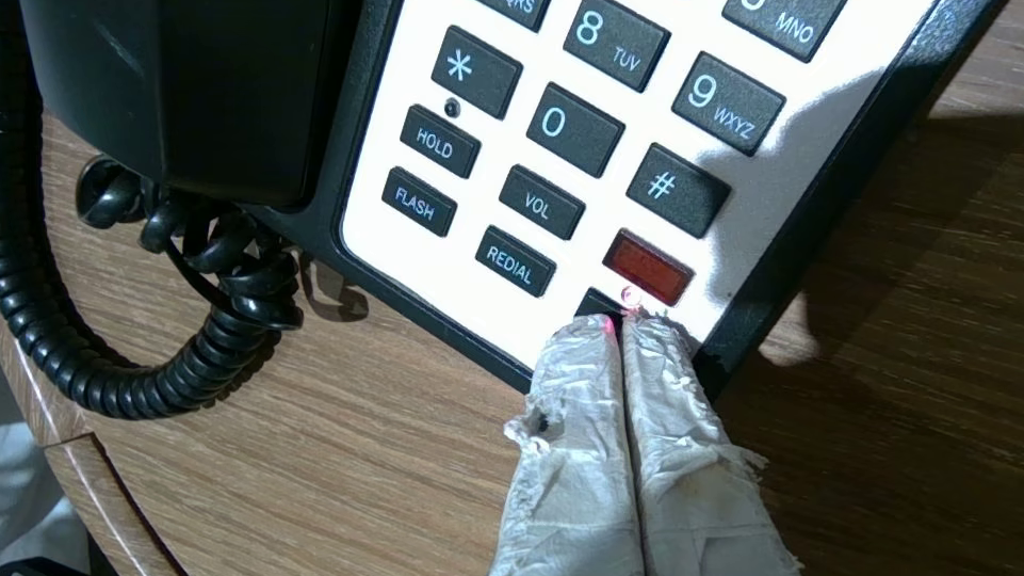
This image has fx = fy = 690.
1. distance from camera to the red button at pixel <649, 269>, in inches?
That's 4.4 in.
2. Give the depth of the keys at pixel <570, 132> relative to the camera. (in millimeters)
108 mm from the camera.
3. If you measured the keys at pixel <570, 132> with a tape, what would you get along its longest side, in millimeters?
It's about 14 mm long.
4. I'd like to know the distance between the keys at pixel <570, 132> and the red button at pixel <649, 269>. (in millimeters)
Best guess: 25 mm.
